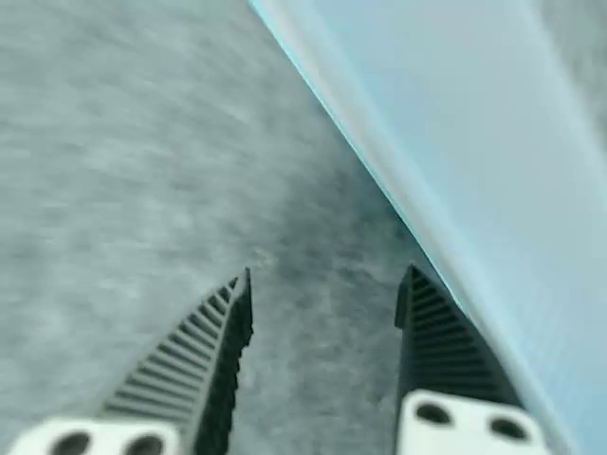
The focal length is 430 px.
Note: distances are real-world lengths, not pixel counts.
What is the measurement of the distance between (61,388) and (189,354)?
96 millimetres

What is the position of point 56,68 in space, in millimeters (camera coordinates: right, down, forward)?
(-95, -63, 166)

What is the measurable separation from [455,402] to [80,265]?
141 millimetres

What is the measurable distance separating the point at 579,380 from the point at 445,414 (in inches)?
4.53

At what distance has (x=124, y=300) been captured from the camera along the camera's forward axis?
0.161m

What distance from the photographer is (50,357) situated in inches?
6.25

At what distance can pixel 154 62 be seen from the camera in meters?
0.168

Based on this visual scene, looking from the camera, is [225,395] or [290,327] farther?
[290,327]

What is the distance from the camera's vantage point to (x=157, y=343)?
0.094 m

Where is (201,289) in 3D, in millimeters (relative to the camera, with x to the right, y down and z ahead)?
(-38, 22, 162)

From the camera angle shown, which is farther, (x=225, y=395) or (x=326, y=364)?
(x=326, y=364)

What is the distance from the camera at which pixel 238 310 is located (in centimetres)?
11.1

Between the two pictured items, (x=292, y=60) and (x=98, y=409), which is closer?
(x=98, y=409)

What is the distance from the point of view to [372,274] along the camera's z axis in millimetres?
164

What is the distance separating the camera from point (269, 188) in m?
0.166

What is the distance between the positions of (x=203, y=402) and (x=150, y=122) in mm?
119

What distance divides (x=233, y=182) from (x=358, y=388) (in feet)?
0.300

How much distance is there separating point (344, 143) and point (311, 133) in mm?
14

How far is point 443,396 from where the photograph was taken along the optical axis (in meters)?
0.079

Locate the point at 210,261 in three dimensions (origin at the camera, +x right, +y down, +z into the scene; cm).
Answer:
(-3.5, 1.2, 16.2)

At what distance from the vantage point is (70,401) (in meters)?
0.158
